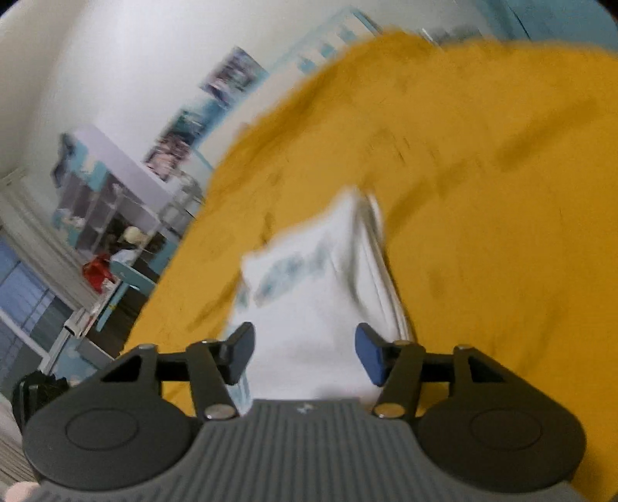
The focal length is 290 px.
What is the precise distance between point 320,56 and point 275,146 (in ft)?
2.45

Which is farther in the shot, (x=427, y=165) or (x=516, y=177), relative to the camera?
(x=427, y=165)

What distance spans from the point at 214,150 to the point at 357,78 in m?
1.28

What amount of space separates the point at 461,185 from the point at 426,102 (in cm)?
32.5

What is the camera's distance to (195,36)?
1.50m

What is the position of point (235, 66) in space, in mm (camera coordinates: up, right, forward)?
(1361, -508, 1661)

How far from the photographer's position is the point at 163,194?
2.29 meters

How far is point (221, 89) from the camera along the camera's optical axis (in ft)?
5.82

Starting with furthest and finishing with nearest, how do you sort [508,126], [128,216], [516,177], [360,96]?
1. [128,216]
2. [360,96]
3. [508,126]
4. [516,177]

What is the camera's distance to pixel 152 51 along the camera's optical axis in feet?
5.11

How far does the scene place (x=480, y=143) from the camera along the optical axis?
250mm

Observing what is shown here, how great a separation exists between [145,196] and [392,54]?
2.11 metres

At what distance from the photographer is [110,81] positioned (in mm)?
1680

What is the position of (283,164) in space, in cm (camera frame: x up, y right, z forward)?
(36.5, -9.4, 107.5)

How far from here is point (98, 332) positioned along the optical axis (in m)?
2.05

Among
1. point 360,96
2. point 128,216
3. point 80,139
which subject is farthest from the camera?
point 128,216

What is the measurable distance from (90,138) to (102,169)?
33.4 centimetres

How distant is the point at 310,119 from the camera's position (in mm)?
1405

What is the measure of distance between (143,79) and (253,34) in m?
0.98

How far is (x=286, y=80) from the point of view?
167.6 centimetres

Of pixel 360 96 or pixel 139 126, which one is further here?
pixel 139 126

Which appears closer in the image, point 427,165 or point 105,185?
point 427,165

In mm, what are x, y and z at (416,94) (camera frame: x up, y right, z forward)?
(366, 242, 534)
